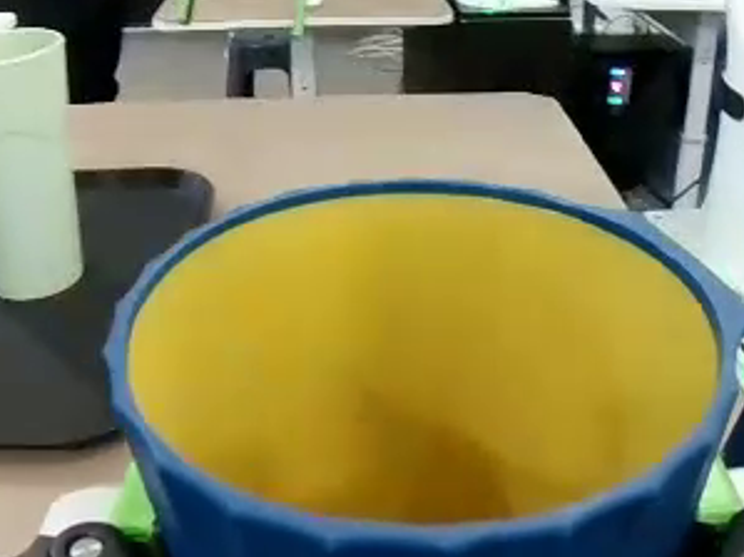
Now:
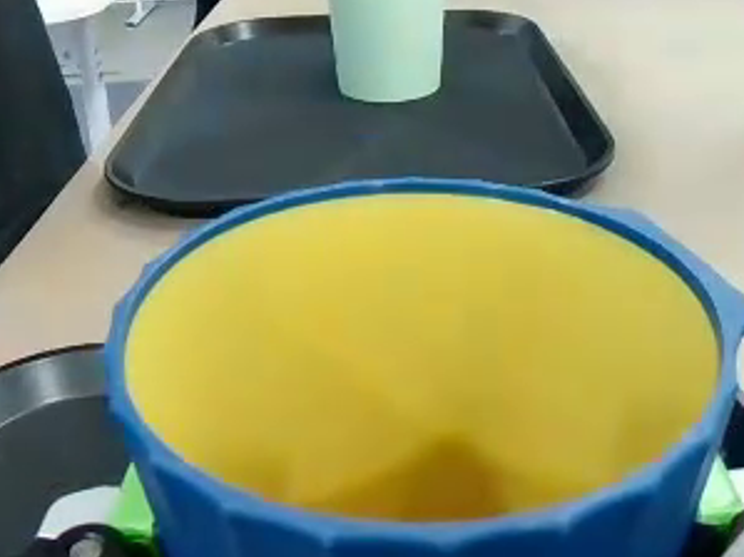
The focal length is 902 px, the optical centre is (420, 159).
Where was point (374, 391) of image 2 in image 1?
out of view
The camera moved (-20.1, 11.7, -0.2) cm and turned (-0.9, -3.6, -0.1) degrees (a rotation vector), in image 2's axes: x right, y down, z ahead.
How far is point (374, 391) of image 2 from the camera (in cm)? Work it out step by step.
In image 1: out of view, so can't triangulate
Depth by eye ≈ 14.3 cm
